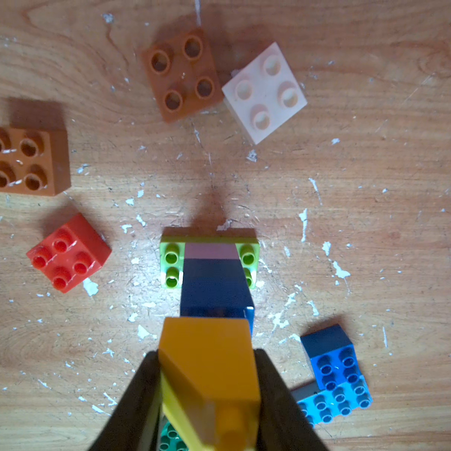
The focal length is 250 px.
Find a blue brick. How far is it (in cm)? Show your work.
Position in the image: (215, 288)
Edge pixels: (182, 289), (250, 295)
Span in the image = sqrt((250 - 182)^2 + (295 - 289)^2) = 68 px
Real span: about 3.1 cm
Depth = focal length * real span / span in the image = 250 * 3.1 / 68 = 11.4 cm
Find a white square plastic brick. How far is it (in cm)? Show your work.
Position in the image: (262, 94)
Edge pixels: (244, 67), (286, 120)
Span in the image = sqrt((286 - 244)^2 + (120 - 67)^2) = 68 px
Real span: about 3.2 cm
Depth = focal length * real span / span in the image = 250 * 3.2 / 68 = 11.8 cm
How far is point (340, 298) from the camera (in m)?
0.189
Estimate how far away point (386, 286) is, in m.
0.187
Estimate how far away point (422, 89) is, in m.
0.145
